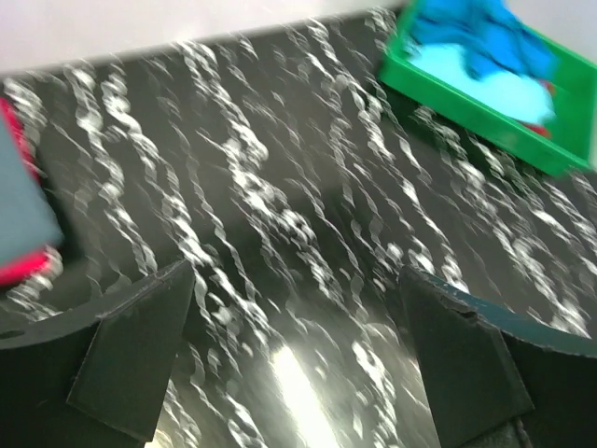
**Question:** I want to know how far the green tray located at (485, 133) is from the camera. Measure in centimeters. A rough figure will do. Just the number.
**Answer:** 60

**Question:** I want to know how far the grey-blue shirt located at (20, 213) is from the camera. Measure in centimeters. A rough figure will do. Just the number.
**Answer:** 36

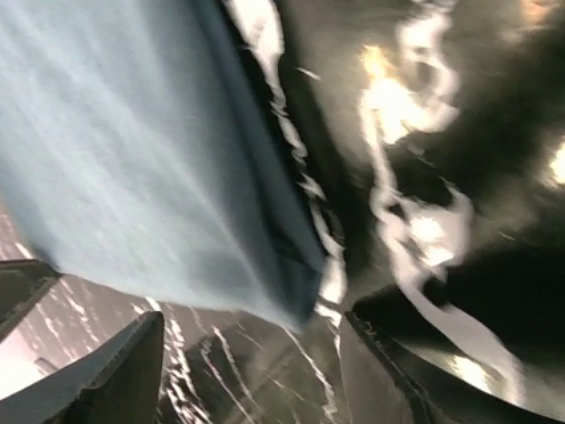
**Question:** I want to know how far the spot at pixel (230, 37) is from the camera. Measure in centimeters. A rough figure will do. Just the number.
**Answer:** 13

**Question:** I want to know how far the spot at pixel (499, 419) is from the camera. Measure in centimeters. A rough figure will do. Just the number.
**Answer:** 7

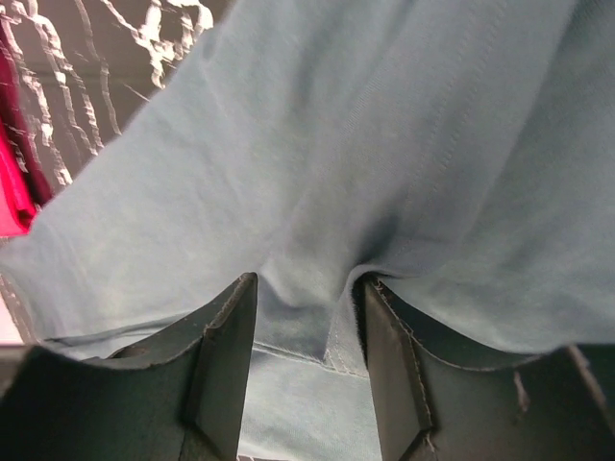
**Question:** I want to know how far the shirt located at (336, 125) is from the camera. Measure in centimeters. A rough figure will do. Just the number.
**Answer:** 14

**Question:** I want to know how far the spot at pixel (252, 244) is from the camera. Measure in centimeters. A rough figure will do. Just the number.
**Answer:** 20

